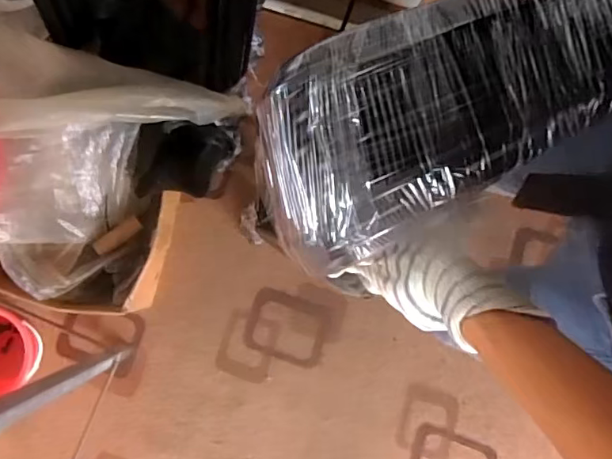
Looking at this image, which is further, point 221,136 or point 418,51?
point 221,136

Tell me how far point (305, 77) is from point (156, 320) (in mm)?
959

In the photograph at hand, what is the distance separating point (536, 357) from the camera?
30.6 centimetres

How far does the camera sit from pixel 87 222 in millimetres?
982

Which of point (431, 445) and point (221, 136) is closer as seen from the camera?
point (221, 136)

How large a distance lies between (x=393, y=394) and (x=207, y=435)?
0.407m

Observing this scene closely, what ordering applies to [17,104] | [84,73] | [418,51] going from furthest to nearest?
[84,73]
[17,104]
[418,51]

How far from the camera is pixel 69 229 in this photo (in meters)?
0.954

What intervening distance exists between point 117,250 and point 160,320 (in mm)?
231

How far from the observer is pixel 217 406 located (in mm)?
1151

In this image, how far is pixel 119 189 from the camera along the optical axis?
982 millimetres

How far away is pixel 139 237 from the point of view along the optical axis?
102.2 cm

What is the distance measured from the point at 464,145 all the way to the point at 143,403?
1013mm

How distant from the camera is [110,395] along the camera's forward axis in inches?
43.56

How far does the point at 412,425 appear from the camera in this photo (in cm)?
118.3

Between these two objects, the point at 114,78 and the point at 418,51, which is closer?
the point at 418,51

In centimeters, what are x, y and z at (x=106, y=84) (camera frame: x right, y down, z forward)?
(-38.1, -27.7, 94.0)

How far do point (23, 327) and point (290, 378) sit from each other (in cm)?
57.9

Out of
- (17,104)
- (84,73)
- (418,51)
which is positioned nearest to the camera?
(418,51)

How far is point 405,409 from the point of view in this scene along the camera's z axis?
1.185 meters

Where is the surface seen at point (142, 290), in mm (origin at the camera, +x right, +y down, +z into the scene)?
(-348, 128, 1092)

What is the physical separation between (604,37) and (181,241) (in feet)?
3.246

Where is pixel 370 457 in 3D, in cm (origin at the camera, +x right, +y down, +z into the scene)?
(13.0, 47.3, 116.8)
